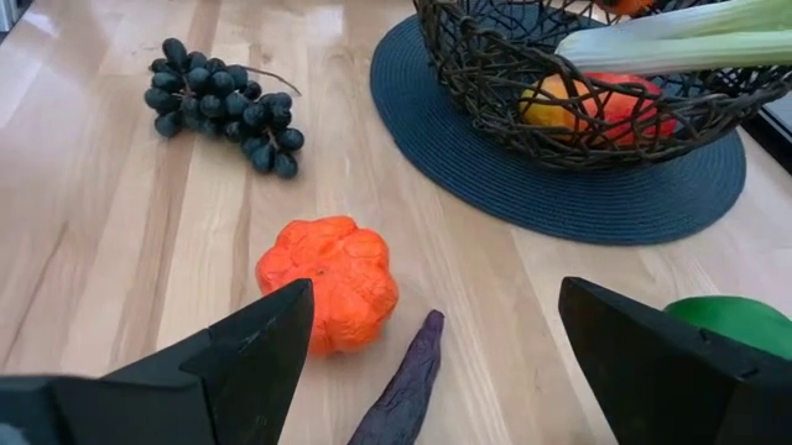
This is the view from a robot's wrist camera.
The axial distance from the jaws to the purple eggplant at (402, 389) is 2.6 inches.
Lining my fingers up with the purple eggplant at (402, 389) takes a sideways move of 0.3 inches to the left.
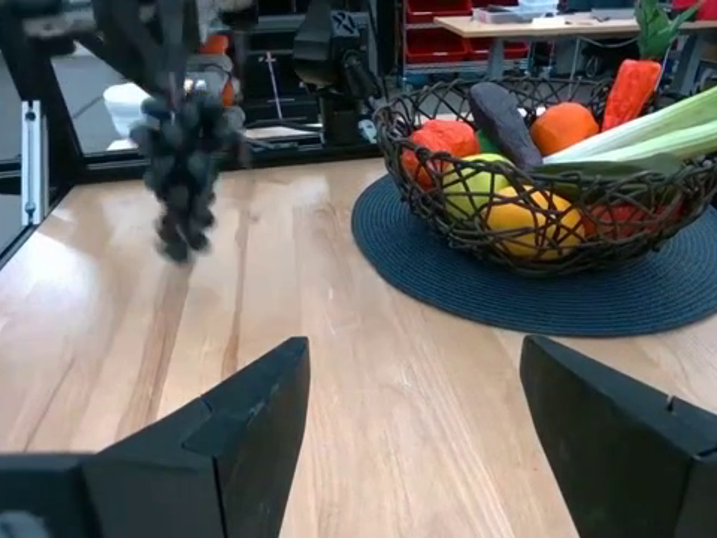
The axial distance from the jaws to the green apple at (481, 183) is 9.8 inches.
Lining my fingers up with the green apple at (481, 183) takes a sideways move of 2.8 inches to the right.
